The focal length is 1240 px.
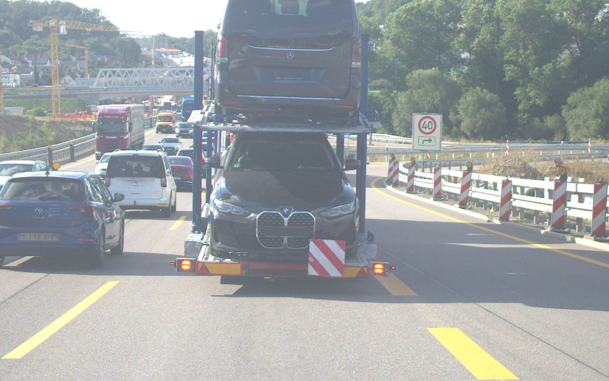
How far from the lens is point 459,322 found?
41.1 feet

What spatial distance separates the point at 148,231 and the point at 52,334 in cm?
1594

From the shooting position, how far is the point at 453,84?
53.2 m

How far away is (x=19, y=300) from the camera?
14182 mm

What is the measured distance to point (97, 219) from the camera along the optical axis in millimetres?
17645

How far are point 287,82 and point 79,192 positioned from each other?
421cm

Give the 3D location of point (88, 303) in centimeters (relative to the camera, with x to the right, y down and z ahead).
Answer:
(-242, 126, 1389)

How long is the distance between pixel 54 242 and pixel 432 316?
671 cm

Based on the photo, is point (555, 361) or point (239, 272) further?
point (239, 272)

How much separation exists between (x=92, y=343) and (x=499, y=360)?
11.6 ft

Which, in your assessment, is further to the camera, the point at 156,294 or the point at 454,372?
the point at 156,294

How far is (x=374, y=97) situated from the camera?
58.9 feet

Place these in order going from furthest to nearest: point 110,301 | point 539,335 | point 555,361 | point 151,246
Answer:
point 151,246 > point 110,301 > point 539,335 > point 555,361

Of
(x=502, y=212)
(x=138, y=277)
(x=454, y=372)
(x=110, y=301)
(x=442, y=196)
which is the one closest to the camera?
(x=454, y=372)

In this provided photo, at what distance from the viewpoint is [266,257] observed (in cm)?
1609

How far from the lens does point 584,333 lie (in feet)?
38.3

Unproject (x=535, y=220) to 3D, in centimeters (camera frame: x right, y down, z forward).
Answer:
(632, 81, 3382)

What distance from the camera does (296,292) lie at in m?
14.9

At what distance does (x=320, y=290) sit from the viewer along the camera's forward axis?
15.0m

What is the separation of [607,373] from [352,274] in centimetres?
531

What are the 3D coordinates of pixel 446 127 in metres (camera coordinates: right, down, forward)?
(6.12, -2.69, 53.43)

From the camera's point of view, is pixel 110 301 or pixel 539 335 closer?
pixel 539 335

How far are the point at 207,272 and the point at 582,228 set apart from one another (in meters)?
17.3
